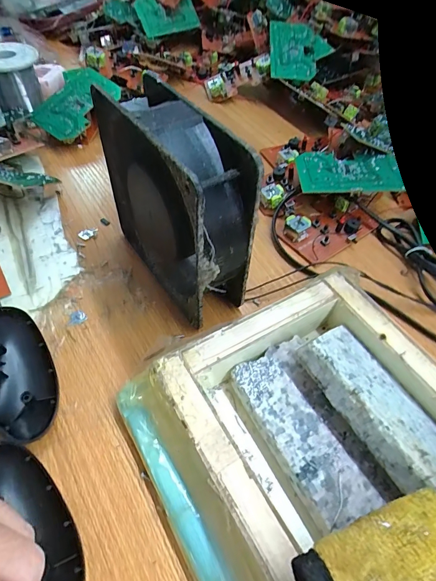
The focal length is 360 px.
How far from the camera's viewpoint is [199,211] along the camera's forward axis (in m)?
0.164

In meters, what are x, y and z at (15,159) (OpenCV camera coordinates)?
(-0.194, -0.126, 0.344)

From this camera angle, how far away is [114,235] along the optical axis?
11.93 inches

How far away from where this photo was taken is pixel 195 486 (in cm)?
17.6

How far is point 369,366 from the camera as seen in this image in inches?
7.94

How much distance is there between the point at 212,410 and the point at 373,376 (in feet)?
0.297

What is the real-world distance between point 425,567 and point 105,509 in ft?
0.470

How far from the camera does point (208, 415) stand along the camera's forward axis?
0.570 ft

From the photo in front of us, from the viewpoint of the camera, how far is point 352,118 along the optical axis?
394 mm

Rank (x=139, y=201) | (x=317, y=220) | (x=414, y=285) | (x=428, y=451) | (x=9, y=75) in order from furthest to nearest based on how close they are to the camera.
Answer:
(x=9, y=75), (x=317, y=220), (x=414, y=285), (x=139, y=201), (x=428, y=451)

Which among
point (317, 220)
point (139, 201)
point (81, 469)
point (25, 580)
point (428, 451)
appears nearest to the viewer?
point (25, 580)

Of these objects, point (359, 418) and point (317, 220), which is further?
point (317, 220)

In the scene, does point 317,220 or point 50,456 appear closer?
point 50,456

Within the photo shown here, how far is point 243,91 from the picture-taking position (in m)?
0.462

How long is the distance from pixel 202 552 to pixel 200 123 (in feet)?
0.683

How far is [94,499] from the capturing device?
186 millimetres

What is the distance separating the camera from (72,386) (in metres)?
0.221

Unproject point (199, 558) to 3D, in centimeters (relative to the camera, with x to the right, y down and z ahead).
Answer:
(-0.8, 12.1, 16.2)

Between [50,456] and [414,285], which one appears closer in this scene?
[50,456]

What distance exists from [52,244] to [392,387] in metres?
0.263

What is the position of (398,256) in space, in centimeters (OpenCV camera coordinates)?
(15.2, -2.8, 30.1)

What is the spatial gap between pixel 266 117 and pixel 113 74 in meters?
0.188

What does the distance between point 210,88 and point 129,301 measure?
0.333m
